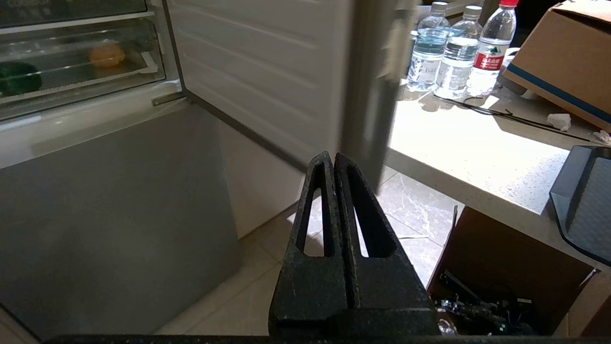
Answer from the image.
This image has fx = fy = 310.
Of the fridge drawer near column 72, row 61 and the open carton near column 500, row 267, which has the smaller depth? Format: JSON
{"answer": "fridge drawer"}
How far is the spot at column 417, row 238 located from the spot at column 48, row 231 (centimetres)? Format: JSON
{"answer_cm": 133.7}
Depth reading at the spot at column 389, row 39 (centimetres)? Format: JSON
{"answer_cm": 37.5}
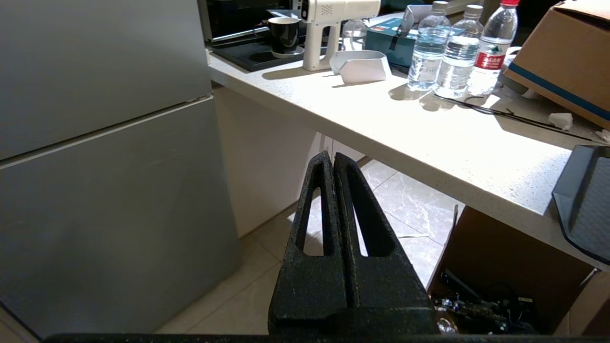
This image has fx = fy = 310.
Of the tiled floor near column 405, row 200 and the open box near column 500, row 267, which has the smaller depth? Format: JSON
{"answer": "open box"}
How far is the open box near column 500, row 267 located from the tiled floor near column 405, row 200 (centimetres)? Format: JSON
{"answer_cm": 61.3}
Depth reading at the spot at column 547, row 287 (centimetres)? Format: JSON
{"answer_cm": 101.6}
